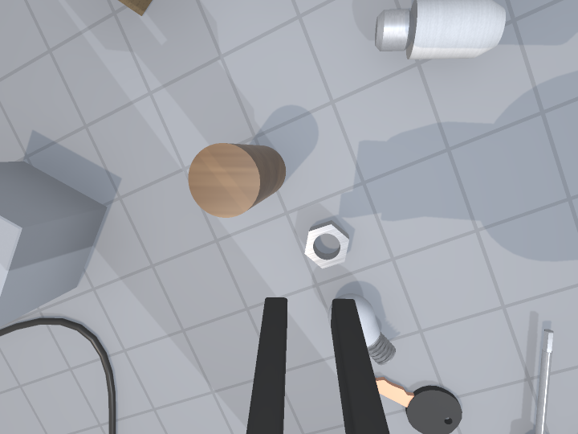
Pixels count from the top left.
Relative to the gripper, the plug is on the right.
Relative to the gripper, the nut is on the right.
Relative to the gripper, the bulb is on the right.
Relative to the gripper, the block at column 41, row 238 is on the left.
